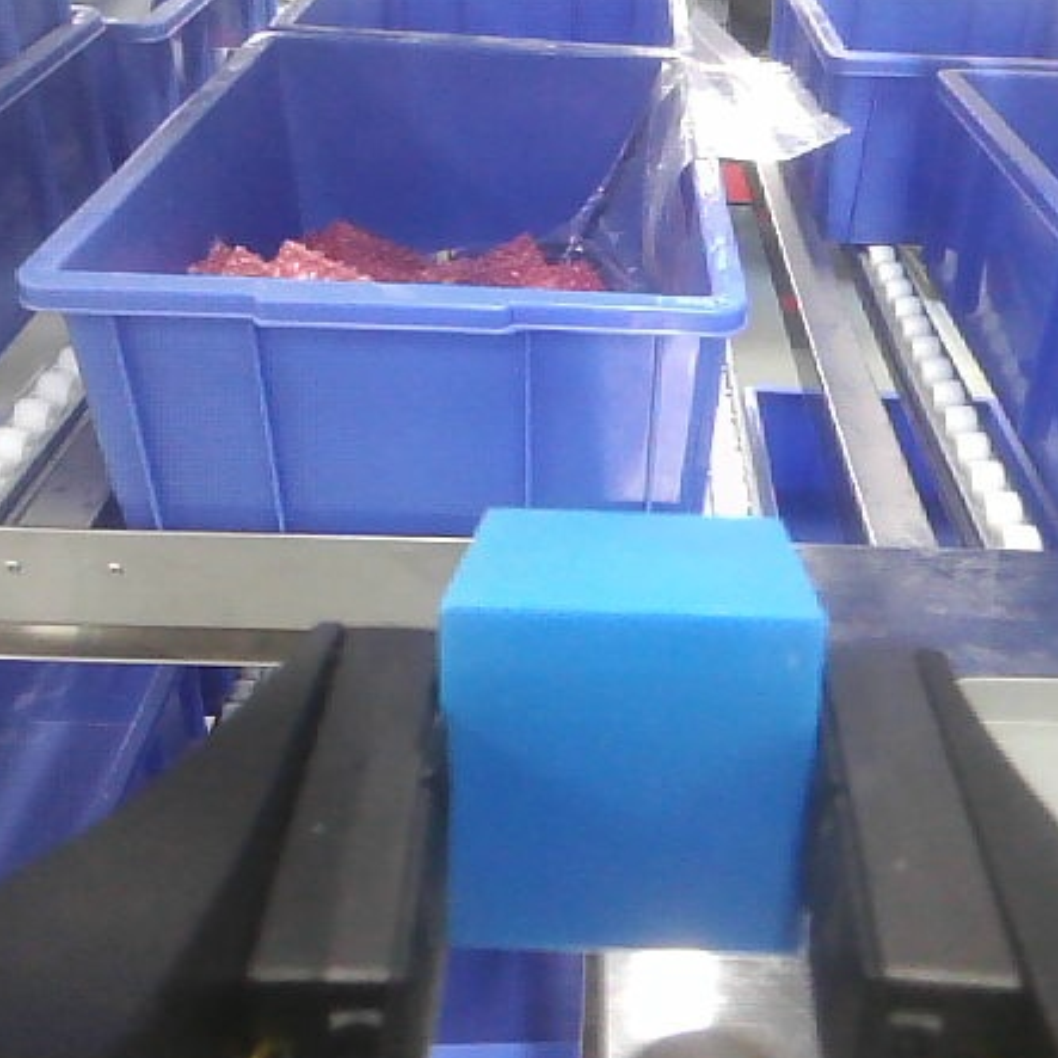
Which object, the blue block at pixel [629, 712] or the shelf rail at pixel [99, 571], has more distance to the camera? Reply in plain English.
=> Of the blue block at pixel [629, 712] and the shelf rail at pixel [99, 571], the more distant from the viewpoint is the shelf rail.
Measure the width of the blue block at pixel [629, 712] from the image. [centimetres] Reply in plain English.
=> From the image, the width of the blue block at pixel [629, 712] is estimated at 3 centimetres.
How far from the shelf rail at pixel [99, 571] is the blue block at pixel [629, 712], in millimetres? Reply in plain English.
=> The shelf rail at pixel [99, 571] lies at a distance from the blue block at pixel [629, 712] of about 616 millimetres.
